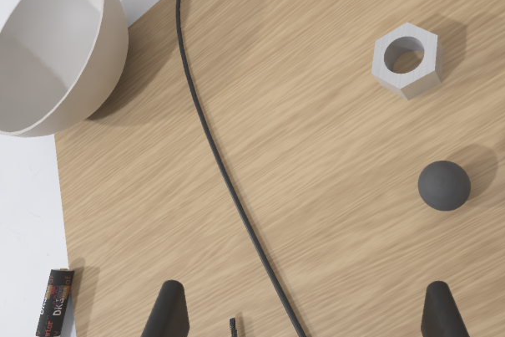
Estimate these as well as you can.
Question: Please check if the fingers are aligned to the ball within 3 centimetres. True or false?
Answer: false

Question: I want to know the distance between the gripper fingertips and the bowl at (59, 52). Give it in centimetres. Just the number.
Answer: 44.3

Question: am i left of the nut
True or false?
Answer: true

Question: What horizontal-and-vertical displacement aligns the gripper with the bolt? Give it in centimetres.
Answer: left: 4.5, then down: 12.2

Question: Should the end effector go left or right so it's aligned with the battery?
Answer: left

